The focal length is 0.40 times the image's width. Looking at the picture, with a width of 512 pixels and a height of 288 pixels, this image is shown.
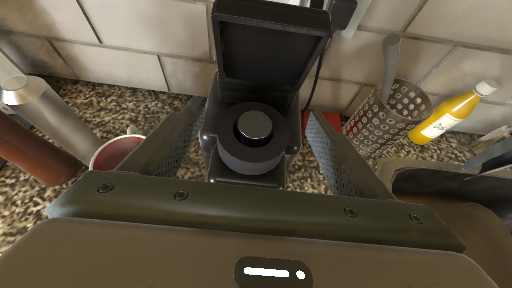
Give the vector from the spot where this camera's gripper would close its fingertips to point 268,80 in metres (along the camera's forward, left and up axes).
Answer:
(0.002, -0.011, 0.034)

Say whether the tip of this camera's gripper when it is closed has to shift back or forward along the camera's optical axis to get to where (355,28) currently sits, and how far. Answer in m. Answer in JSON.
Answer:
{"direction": "forward", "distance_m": 0.121}

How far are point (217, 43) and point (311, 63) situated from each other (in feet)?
0.234

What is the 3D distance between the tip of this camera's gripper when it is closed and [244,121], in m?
0.013

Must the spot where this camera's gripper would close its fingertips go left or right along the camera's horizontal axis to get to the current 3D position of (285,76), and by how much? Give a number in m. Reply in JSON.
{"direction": "right", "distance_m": 0.026}

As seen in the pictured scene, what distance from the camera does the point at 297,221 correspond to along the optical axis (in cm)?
6.9

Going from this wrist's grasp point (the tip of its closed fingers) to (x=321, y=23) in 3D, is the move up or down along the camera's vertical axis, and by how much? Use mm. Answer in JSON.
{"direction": "up", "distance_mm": 48}

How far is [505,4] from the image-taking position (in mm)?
293

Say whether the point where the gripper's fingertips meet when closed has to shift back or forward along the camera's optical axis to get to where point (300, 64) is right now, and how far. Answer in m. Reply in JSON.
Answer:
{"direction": "back", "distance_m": 0.027}

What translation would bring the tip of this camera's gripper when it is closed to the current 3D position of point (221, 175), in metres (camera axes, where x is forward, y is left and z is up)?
(0.008, 0.035, -0.058)

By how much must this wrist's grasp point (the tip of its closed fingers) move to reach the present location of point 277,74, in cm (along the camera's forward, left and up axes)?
(-1.0, -1.9, 3.6)

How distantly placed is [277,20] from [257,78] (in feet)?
0.253

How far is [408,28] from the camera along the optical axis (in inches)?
12.99

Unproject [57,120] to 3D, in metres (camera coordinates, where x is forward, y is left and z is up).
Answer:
(0.258, 0.238, 0.028)

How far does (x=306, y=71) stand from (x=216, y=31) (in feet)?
0.249

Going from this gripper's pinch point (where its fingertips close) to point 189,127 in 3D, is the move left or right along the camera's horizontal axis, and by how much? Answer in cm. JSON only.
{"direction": "left", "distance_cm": 4.8}

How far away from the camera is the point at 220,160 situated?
0.728 ft

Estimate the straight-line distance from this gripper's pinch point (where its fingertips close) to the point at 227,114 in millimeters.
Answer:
31

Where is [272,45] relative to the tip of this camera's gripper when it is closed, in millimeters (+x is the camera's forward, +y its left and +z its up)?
(-45, -11, 47)

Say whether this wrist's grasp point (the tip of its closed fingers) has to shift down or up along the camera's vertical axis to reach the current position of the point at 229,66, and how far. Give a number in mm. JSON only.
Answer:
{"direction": "up", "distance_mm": 42}
